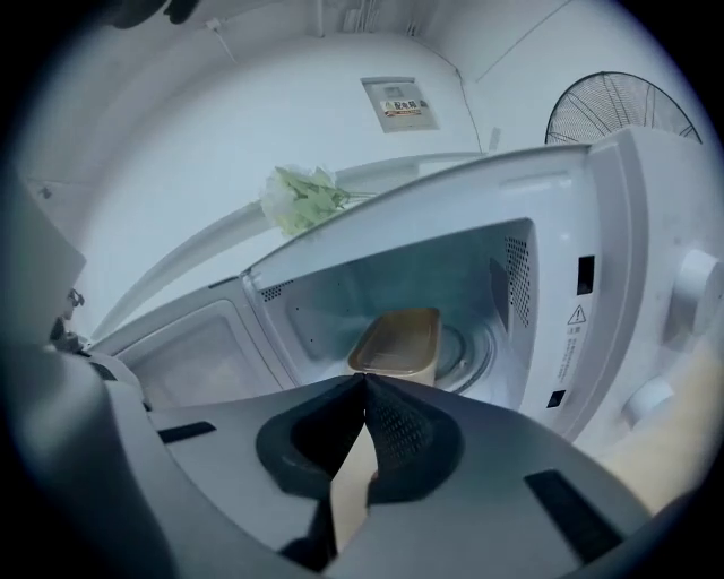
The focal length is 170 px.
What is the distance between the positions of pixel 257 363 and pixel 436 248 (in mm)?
381

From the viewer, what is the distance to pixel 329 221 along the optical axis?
4.60 inches

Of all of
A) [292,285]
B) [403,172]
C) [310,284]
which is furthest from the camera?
[403,172]

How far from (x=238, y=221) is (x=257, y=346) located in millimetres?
1201

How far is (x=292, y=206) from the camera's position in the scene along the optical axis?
0.141 m

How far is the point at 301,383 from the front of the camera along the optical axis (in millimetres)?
253

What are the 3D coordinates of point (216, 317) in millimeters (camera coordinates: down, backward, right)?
(33, -175, -189)

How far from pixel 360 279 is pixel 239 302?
292mm

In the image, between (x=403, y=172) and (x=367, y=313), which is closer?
(x=367, y=313)

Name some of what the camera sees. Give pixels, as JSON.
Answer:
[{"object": "tan food container", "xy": [396, 344]}]

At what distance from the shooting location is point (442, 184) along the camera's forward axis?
7.8 cm

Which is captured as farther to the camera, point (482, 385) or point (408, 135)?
point (408, 135)

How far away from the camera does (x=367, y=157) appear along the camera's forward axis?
903mm

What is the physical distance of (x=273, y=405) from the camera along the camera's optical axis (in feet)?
0.209

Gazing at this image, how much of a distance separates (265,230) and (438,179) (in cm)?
124.9

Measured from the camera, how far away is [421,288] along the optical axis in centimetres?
38.5

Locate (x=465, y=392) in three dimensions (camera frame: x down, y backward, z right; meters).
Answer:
(0.121, -0.169, 0.119)

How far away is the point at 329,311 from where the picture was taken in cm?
35.8
